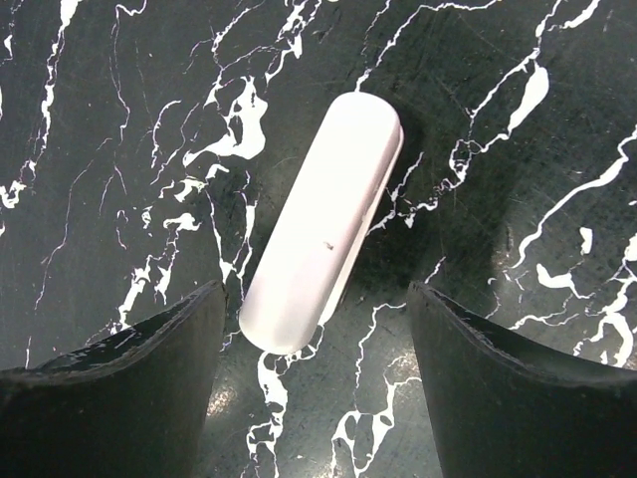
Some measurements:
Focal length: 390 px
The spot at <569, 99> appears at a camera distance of 6 inches.
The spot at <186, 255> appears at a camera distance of 9 inches.
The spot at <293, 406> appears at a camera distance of 8 inches.
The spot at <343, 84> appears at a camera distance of 7 inches.
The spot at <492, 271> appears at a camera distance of 7 inches.
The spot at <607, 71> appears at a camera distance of 6 inches.
